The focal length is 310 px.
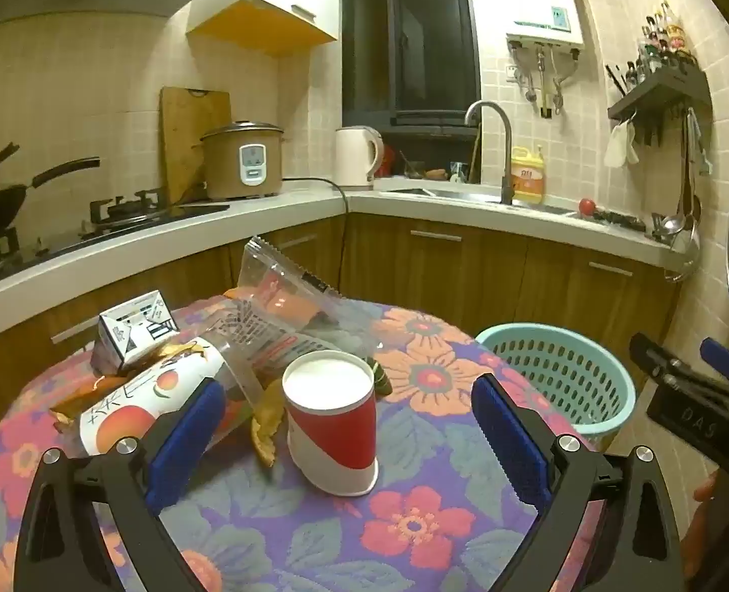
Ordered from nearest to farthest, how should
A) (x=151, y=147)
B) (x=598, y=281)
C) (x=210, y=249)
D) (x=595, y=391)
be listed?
(x=595, y=391) → (x=210, y=249) → (x=598, y=281) → (x=151, y=147)

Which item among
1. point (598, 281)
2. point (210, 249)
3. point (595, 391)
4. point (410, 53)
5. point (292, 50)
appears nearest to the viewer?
point (595, 391)

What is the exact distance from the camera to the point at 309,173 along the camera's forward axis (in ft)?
4.280

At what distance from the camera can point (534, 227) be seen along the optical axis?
68.0cm

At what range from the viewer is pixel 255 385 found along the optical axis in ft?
0.641

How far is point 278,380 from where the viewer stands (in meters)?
0.212

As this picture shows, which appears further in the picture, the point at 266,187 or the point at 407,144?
the point at 407,144

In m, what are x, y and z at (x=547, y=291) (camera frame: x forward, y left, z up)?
(0.728, -0.491, 0.010)

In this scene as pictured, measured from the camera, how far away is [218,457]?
0.188 m

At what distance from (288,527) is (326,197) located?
2.625 ft

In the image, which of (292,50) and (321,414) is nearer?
(321,414)

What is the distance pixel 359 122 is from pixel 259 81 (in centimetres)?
55.5

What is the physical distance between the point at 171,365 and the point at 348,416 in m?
0.117

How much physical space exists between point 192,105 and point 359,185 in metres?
0.709

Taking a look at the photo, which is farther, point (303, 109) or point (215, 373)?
point (303, 109)

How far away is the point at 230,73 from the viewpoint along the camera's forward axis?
3.123ft

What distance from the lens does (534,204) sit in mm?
1075

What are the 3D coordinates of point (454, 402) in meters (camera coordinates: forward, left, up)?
(0.252, -0.079, -0.092)

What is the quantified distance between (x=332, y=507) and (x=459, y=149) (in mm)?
1421

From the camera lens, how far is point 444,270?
2.781 feet

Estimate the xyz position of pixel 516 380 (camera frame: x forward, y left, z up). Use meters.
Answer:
(0.273, -0.151, -0.083)

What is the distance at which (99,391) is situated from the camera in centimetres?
15.0

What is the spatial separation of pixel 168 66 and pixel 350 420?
1.248 metres
